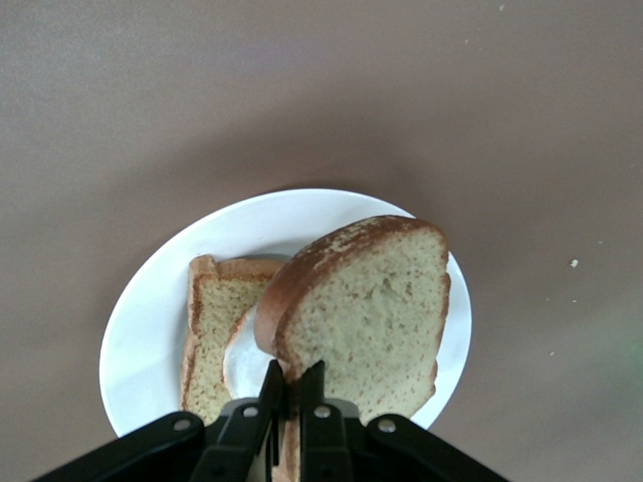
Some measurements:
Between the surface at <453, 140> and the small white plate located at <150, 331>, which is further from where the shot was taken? the surface at <453, 140>
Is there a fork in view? No, there is no fork in view.
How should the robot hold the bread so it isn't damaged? Grip it lightly, since it is soft and can be squashed or torn.
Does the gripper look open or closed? Nearly closed
